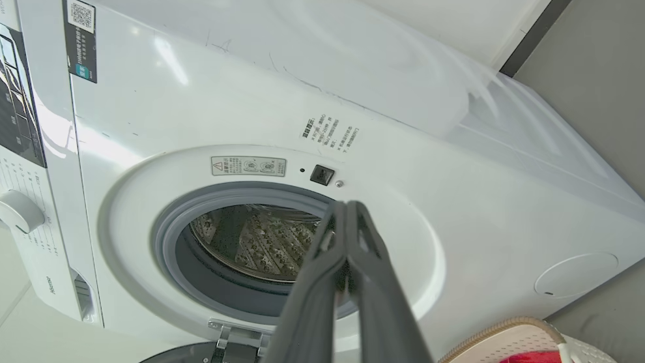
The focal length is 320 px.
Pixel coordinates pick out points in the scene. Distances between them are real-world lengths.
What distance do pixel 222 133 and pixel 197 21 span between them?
97 mm

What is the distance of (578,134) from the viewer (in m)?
0.60

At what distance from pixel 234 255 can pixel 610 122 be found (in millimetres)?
755

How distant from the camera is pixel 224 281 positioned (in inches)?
23.78

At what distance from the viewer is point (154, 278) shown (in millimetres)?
520

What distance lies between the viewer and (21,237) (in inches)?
18.33

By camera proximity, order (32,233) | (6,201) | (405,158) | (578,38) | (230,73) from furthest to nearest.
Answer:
1. (578,38)
2. (32,233)
3. (6,201)
4. (405,158)
5. (230,73)

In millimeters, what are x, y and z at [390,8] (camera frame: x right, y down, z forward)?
(161, -412, 770)

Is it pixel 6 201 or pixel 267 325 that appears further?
pixel 267 325

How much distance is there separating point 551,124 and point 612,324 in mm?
345

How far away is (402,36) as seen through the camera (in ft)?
1.93

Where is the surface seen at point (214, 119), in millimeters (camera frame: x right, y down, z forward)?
(-99, -57, 303)

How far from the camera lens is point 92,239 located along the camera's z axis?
43.6 cm

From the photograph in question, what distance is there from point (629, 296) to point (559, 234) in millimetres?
193

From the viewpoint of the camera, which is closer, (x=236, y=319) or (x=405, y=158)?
(x=405, y=158)

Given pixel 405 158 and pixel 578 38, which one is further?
pixel 578 38

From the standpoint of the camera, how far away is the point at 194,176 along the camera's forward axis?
37.6 cm

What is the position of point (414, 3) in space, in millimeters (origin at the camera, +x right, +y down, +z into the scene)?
(216, -421, 761)

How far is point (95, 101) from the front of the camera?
304 millimetres

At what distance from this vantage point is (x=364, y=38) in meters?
0.46

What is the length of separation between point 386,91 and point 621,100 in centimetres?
51.2

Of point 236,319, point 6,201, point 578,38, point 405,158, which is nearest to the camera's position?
point 405,158

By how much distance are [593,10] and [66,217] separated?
102.5 centimetres
